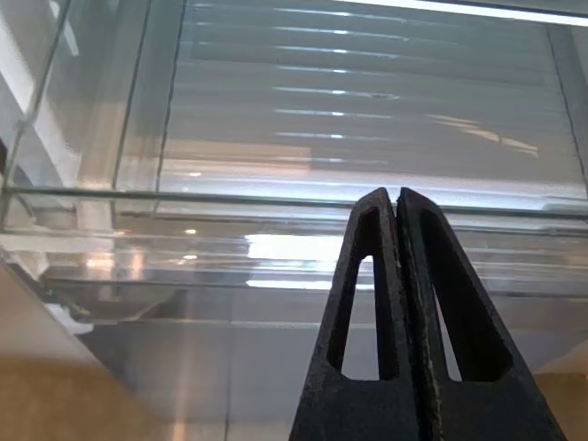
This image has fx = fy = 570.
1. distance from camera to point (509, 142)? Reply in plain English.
Roughly 0.521 m from the viewpoint.
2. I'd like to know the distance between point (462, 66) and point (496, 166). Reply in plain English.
0.113 m
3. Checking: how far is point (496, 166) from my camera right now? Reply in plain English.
Estimated at 0.510 m.
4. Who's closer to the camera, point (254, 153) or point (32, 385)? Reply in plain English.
Point (254, 153) is nearer the lens.
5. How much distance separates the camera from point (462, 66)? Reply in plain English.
The camera is 0.554 m from point (462, 66).
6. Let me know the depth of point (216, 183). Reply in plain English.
Somewhere near 0.491 m.
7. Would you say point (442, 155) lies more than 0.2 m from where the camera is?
yes
